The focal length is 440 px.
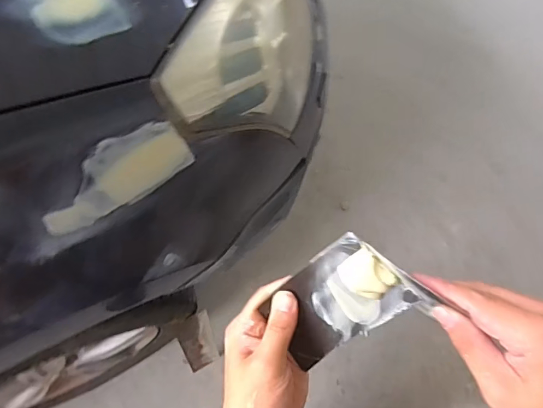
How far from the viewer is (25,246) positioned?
0.482 m

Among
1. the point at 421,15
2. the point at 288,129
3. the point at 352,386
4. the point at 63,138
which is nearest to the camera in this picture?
the point at 63,138

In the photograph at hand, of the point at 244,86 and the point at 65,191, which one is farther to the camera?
the point at 244,86

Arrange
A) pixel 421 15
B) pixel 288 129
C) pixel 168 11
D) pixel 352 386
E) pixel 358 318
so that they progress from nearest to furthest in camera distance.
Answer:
pixel 358 318 < pixel 168 11 < pixel 288 129 < pixel 352 386 < pixel 421 15

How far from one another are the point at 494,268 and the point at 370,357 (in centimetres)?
58.6

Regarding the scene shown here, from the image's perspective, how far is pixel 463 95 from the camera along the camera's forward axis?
179.4 centimetres

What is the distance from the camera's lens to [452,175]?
5.413 ft

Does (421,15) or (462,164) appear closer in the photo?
(462,164)

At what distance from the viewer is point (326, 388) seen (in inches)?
50.10

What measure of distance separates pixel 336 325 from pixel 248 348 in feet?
0.241

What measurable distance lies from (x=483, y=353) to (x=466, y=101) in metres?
1.727

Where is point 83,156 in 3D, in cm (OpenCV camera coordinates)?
(-19.9, -5.1, 46.2)

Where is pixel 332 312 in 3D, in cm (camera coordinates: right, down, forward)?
(4.9, 8.7, 35.2)

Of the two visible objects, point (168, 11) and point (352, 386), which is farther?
point (352, 386)

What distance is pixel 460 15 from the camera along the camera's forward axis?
1892 millimetres

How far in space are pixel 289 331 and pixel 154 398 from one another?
1024 mm

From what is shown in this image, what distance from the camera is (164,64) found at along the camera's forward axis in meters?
0.514

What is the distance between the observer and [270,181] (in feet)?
2.977

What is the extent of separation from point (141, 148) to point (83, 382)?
0.863m

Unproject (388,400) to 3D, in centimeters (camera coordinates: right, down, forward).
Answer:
(34.0, 56.9, 127.0)

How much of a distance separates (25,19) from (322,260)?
384mm

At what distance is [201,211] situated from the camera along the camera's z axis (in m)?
0.890

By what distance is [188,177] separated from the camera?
2.853 feet
